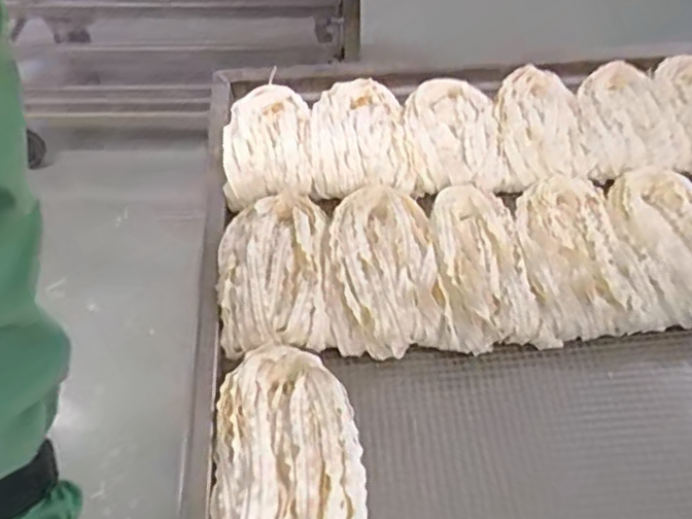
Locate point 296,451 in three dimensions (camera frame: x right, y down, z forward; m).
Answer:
(-0.030, 0.117, 0.439)

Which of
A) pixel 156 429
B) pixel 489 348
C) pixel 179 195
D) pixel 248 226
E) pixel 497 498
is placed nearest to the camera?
pixel 497 498

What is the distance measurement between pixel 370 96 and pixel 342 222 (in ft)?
0.57

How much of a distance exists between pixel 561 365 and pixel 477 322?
2.81 inches

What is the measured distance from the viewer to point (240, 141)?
0.64 meters

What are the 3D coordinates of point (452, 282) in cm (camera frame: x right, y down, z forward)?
(7.7, 1.7, 52.6)

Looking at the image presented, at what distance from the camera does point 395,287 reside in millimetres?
525

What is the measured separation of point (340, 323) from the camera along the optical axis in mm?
511

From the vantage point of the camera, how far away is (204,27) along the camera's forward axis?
1.55 m

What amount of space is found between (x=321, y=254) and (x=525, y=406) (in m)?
0.18

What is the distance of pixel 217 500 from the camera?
16.74 inches

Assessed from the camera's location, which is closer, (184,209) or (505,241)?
(505,241)

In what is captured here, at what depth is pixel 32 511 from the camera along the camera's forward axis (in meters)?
0.34

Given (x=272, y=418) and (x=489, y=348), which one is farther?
(x=489, y=348)

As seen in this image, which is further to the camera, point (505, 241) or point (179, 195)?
point (179, 195)

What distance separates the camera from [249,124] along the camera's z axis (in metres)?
0.65

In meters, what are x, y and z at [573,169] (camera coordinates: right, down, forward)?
(0.194, -0.077, 0.619)

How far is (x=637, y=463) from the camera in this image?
48.0 cm

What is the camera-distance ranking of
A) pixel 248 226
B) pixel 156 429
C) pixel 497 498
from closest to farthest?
pixel 497 498 < pixel 248 226 < pixel 156 429

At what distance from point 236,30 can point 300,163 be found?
99.0cm

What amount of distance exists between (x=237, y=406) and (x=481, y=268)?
0.20 metres

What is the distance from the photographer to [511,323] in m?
0.51

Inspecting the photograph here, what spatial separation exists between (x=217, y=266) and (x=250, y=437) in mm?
149
